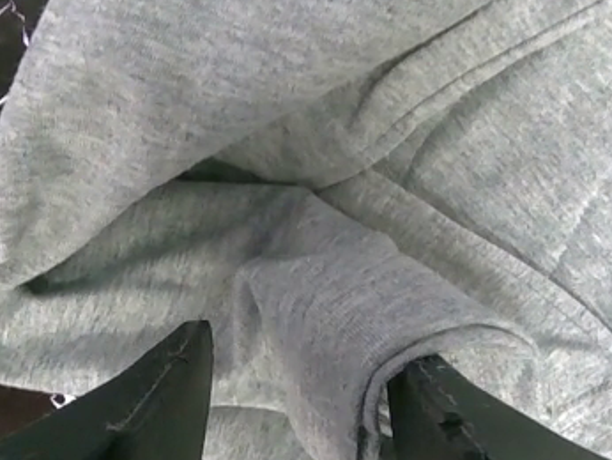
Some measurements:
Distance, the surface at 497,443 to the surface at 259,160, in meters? about 0.106 meters
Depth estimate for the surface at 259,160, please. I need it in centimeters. about 17.3 centimeters
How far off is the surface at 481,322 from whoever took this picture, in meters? about 0.143 meters
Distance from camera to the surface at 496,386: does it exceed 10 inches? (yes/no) no
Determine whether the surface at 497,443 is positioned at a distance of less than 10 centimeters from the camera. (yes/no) yes
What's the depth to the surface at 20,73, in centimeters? about 13.7 centimeters
